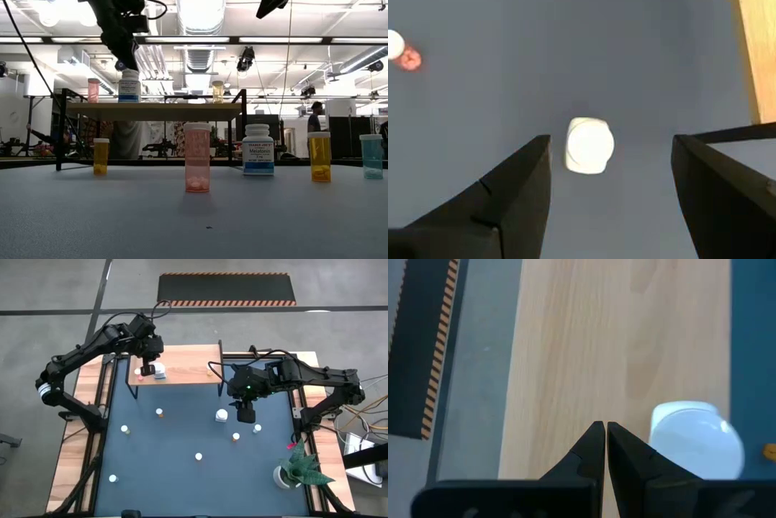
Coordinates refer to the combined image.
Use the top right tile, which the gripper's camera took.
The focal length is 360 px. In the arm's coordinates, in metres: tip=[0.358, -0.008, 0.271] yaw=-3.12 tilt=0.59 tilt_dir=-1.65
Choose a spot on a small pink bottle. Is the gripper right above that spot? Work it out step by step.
Small pink bottle: at (394, 48)
Going straight down, the gripper lands at: (584, 168)
Gap right in the image ≈ -0.171 m
Gap up in the image ≈ 0.105 m
Image right, in the arm's axes = (cos(yaw), sin(yaw)) = (cos(-3.12), sin(-3.12)) = (-1.000, -0.022)
Image up, in the arm's axes = (-sin(yaw), cos(yaw)) = (0.022, -1.000)
Move = gap right × image right + gap up × image up = -0.171 × (-1.000, -0.022) + 0.105 × (0.022, -1.000) = (0.173, -0.101) m
New position = tip + move = (0.358, -0.008) + (0.173, -0.101) = (0.531, -0.109) m
Length of the move = √(0.173² + (-0.101)²) = 0.200 m
Lined up (within 0.02 m)? 0.200 ≥ 0.02, so no
